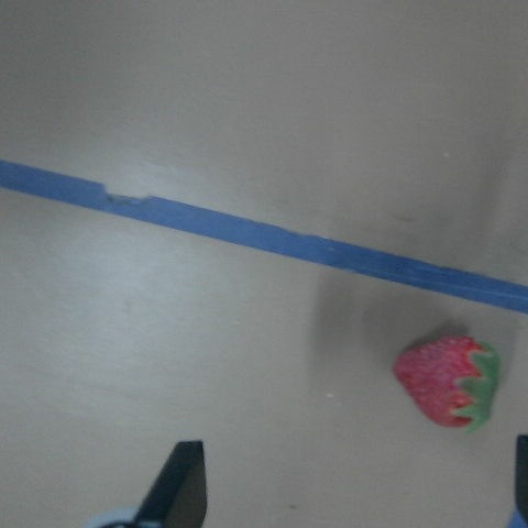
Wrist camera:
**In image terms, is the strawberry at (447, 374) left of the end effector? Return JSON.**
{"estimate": false}

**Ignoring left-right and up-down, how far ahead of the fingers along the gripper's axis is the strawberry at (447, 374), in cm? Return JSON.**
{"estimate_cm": 1.1}

